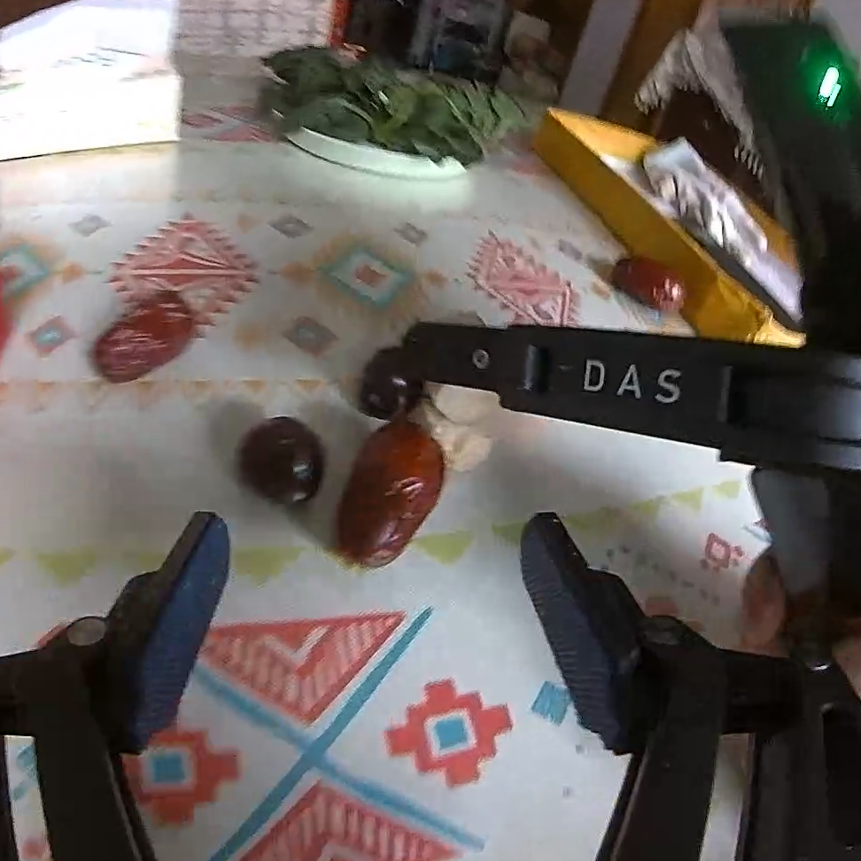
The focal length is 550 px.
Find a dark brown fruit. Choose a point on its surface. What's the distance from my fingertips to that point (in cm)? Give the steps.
Where the fingertips would meet: at (375, 520), depth ~ 13.1 cm
Dark brown fruit: at (282, 454), depth ~ 15.8 cm
Ahead = object depth - fingertip depth = 15.8 - 13.1 = 2.7 cm
Right of the fingertips ~ -2.8 cm
Down from the fingertips ~ -1.2 cm
Straight-line distance = sqrt(ahead**2 + right**2 + down**2) = sqrt(2.7**2 + (-2.8)**2 + (-1.2)**2) = 4.1 cm
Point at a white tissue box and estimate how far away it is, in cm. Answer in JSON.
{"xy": [70, 106], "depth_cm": 28.0}
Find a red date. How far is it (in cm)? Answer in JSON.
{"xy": [154, 335], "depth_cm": 18.4}
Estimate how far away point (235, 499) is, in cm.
16.9
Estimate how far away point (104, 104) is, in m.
0.291
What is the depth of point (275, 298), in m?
0.241
